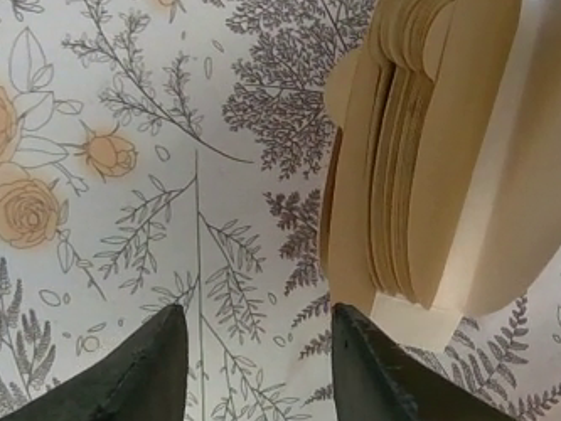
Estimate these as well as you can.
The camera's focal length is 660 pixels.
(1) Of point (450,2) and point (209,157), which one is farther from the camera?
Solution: Point (209,157)
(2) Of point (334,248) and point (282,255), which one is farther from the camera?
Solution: Point (282,255)
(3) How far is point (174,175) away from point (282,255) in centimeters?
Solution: 5 cm
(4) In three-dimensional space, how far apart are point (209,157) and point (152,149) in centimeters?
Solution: 2 cm
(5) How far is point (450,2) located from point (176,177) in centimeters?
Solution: 14 cm
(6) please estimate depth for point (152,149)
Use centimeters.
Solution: 26 cm
